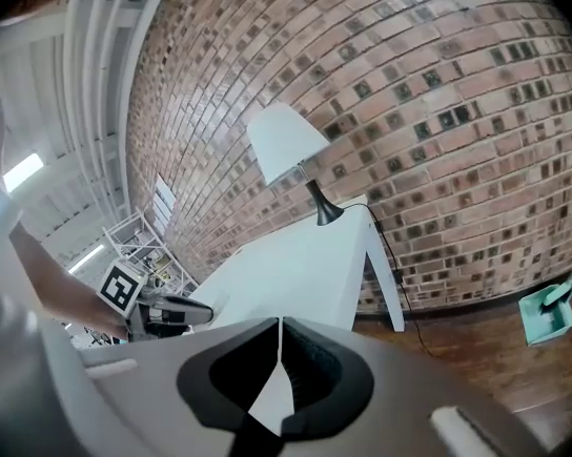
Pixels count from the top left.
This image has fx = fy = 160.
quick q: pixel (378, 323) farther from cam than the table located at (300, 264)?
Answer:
Yes
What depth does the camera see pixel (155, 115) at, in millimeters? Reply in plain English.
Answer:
In this image, the depth of pixel (155, 115) is roughly 778mm.
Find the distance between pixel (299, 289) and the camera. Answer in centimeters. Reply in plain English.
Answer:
From the lens, pixel (299, 289) is about 28.0cm away.
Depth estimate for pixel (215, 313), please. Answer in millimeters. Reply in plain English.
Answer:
Pixel (215, 313) is at a depth of 255mm.
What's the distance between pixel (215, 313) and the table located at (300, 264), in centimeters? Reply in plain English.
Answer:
The table located at (300, 264) lies at a distance from pixel (215, 313) of about 21.2cm.
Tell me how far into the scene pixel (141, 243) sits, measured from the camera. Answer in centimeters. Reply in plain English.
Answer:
The camera sees pixel (141, 243) at a depth of 193.6cm.
